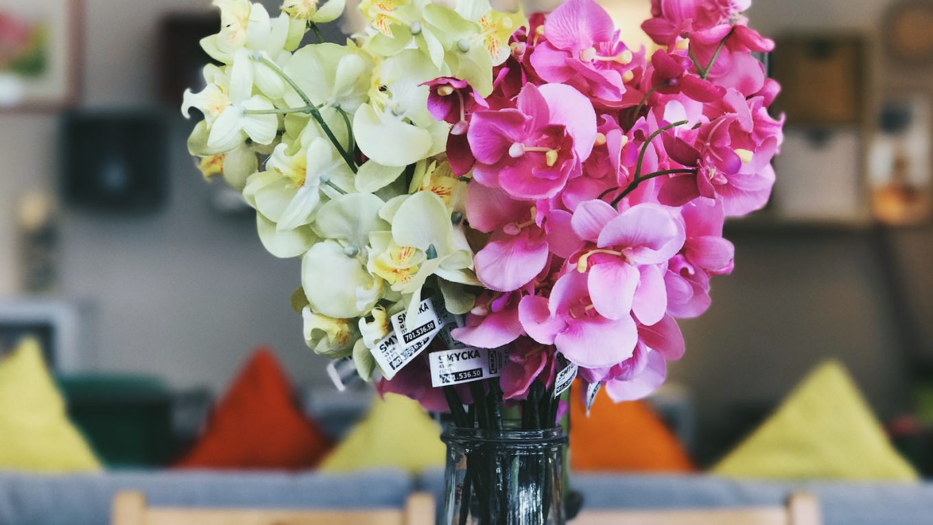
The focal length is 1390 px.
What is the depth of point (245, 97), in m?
1.050
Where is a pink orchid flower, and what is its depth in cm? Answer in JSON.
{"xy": [627, 257], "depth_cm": 100.9}
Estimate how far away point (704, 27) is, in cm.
109.0
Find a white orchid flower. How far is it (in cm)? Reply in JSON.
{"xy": [422, 248], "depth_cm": 103.3}
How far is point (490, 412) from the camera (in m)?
1.101
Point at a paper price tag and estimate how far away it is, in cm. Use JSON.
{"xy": [466, 365], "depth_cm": 107.1}
